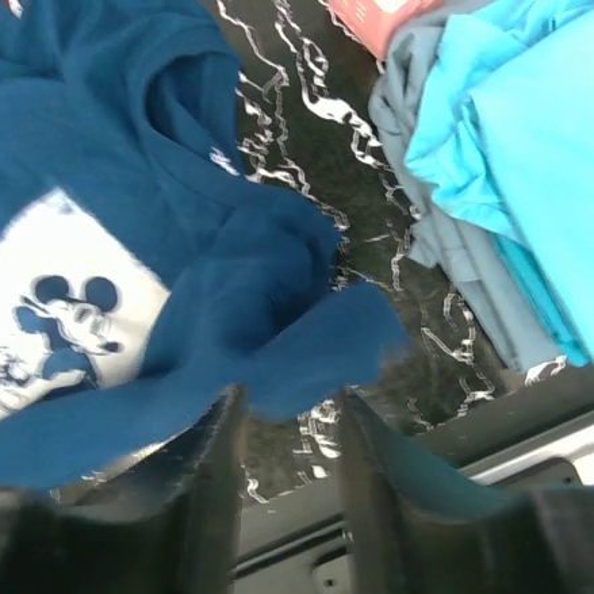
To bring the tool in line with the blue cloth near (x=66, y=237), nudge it left.
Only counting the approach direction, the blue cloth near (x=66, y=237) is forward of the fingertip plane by 211 mm.
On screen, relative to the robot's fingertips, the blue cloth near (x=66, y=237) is higher.
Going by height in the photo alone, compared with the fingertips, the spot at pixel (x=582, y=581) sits lower.
